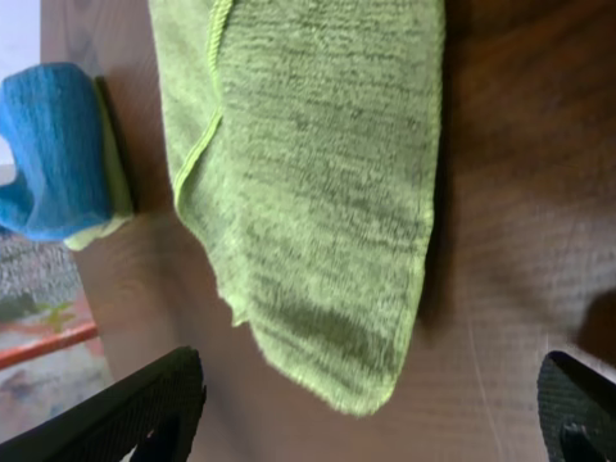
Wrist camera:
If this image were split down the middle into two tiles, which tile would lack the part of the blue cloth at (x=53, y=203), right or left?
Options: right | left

right

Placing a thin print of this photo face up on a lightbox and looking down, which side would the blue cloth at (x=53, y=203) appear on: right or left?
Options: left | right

left

